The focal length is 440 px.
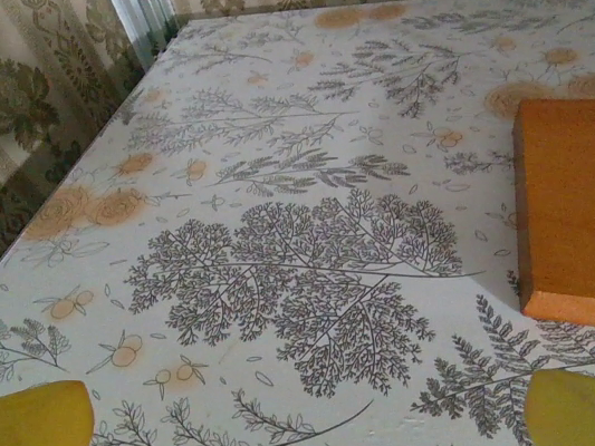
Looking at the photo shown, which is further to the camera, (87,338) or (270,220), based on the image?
(270,220)

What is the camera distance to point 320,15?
0.38 metres

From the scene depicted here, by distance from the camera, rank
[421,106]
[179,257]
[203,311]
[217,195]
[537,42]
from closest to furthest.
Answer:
[203,311], [179,257], [217,195], [421,106], [537,42]

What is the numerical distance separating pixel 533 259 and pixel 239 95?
22.6 centimetres

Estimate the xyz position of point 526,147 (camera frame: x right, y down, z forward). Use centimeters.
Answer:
(10.6, -3.5, 20.2)

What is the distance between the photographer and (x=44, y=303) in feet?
0.70

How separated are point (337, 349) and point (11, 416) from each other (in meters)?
0.12

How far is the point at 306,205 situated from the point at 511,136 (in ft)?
0.38

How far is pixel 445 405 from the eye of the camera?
0.483 ft

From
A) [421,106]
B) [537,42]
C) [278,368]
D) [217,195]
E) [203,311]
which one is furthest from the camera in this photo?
[537,42]

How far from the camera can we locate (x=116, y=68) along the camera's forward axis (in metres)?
0.43

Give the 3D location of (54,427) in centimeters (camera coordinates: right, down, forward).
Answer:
(-4.7, 3.9, 8.1)

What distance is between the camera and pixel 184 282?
205mm

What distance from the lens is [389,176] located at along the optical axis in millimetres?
229

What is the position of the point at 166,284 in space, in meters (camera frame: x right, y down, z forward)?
(-0.062, 0.030, 0.207)

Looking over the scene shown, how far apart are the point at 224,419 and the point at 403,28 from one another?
305 mm

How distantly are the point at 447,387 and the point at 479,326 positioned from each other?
29mm

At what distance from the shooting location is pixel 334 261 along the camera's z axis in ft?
0.65

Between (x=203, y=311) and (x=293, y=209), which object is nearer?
(x=203, y=311)

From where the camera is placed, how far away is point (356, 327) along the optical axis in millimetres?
174

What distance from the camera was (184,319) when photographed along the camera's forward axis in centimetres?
19.1

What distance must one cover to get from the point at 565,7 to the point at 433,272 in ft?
0.85

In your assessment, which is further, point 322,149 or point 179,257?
point 322,149
